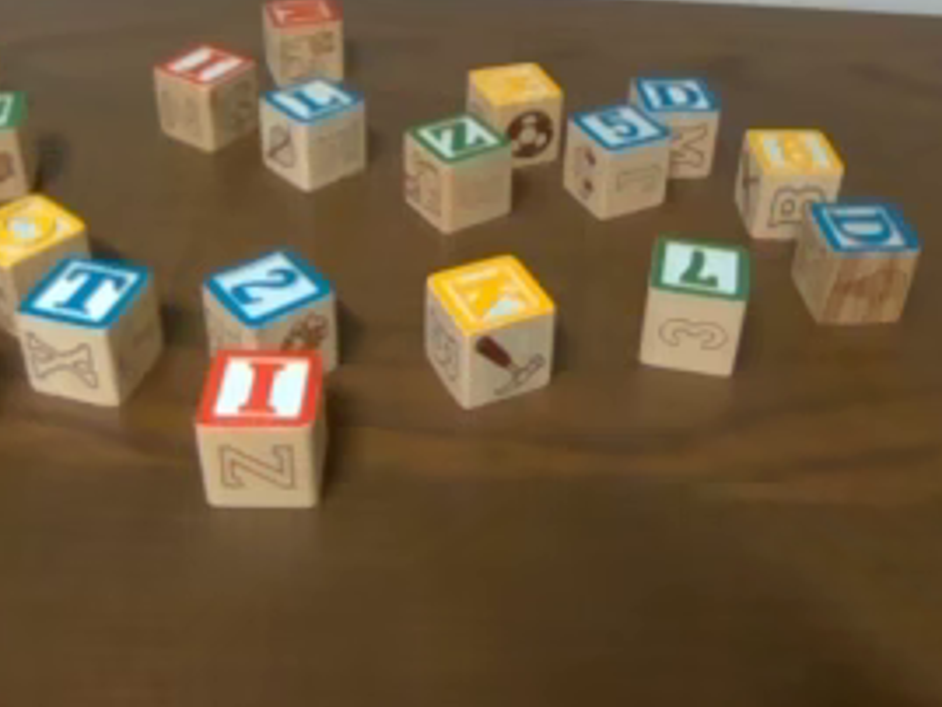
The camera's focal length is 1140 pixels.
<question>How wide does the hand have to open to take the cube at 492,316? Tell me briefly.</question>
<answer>Close to 4.0 cm.</answer>
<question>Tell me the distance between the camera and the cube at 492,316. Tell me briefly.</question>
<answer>32.8 cm, roughly.</answer>
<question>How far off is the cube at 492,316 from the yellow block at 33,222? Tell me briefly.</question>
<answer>Roughly 15.0 cm in a straight line.</answer>
